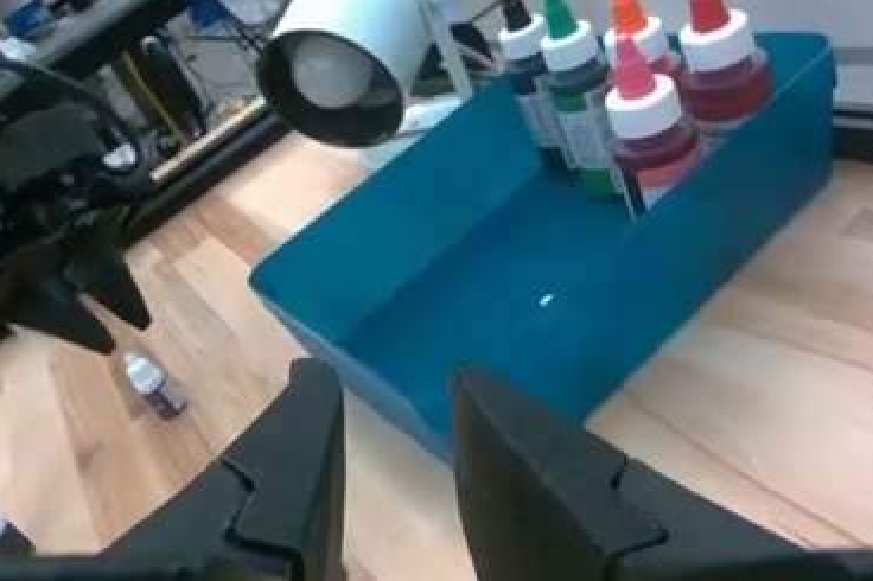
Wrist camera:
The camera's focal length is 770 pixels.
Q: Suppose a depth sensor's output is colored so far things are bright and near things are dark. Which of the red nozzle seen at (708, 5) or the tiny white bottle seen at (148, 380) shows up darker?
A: the red nozzle
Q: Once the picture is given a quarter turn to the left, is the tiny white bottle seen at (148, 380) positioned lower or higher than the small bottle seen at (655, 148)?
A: lower
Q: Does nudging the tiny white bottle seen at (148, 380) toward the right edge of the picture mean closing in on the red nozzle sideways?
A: yes
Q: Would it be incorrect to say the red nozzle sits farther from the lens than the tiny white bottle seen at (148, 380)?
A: yes
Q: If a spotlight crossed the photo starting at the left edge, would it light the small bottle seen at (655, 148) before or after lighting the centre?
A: after
